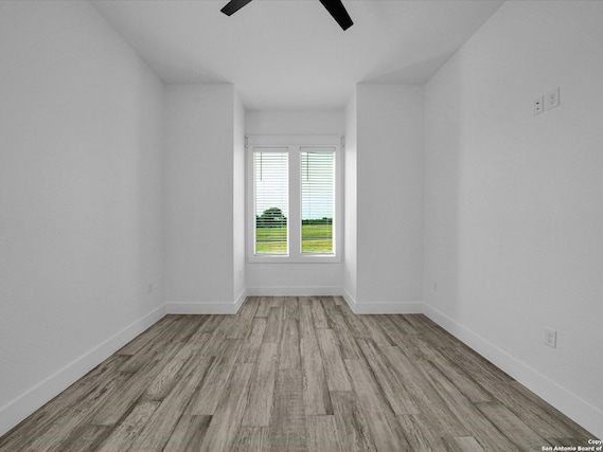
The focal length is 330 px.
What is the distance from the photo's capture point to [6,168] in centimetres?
172

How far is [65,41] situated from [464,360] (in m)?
3.70

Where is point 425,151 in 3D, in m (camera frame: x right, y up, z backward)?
(1.47, 0.88, -3.99)

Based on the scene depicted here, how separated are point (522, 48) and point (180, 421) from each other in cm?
319

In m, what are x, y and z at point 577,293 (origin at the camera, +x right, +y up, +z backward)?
(1.52, -0.38, -1.88)

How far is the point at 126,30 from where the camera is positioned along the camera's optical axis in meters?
2.84

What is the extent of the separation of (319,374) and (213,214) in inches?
90.4

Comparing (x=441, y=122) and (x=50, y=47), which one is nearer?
(x=50, y=47)

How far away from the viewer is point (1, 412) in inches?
64.7

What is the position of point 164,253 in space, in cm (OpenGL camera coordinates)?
(-162, -33, -390)

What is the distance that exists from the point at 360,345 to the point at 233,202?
2136mm

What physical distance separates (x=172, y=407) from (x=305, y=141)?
3.83 meters

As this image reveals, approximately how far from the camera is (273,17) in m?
2.69

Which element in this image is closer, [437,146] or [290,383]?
[290,383]

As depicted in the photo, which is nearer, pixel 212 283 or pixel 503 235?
pixel 503 235

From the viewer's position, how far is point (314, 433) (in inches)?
66.5

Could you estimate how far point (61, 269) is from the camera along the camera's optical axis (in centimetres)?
213

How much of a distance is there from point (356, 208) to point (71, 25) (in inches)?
122

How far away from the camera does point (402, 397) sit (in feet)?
6.74

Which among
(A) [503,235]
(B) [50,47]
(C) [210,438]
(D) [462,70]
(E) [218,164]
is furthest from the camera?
(E) [218,164]

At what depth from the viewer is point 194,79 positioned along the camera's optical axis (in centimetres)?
381

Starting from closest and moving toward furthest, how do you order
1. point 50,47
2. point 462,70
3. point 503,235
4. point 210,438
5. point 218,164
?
point 210,438
point 50,47
point 503,235
point 462,70
point 218,164

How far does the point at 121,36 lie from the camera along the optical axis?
2.93m
